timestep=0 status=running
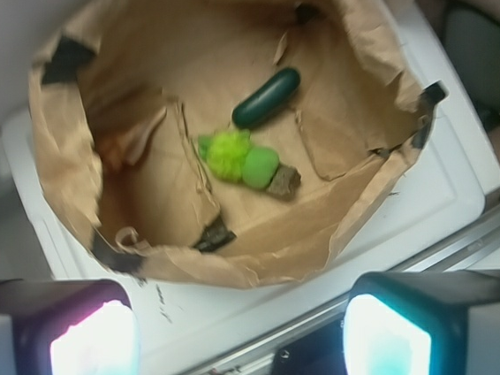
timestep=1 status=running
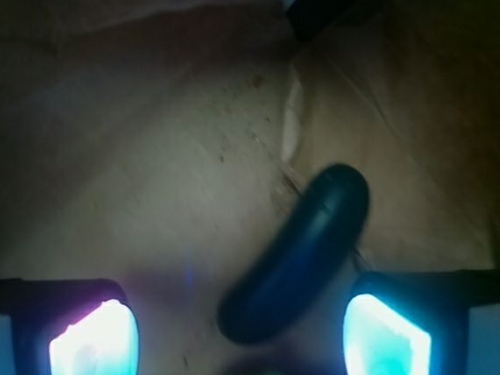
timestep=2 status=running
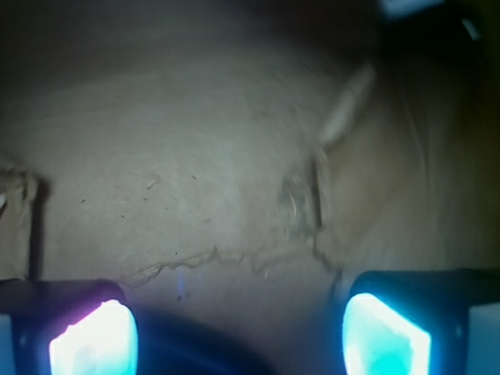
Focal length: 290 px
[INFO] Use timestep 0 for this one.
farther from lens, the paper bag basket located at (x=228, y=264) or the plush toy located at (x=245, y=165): the plush toy
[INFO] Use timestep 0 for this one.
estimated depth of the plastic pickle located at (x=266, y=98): 0.258 m
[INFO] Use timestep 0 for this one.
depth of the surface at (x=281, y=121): 0.282 m
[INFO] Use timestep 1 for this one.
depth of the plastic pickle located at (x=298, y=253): 0.092 m
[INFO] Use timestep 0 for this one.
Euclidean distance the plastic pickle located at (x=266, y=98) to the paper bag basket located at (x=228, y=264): 0.164 m
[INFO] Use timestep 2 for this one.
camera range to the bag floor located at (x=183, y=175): 0.105 m
